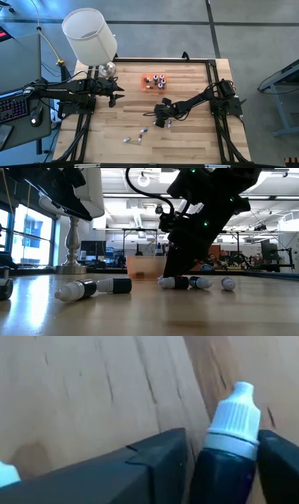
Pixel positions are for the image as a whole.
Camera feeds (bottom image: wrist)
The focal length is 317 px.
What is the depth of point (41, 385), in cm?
9.5
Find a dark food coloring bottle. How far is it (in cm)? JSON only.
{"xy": [225, 459], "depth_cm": 7.8}
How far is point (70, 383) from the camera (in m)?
0.095
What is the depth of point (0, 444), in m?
0.090
